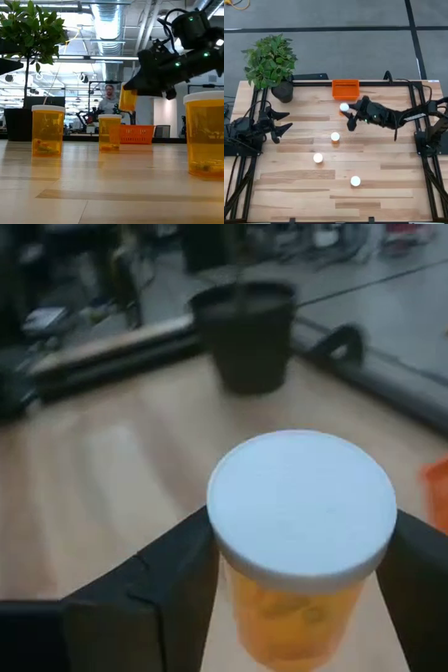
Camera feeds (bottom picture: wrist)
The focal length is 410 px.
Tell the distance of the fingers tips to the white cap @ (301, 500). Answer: 2 centimetres away.
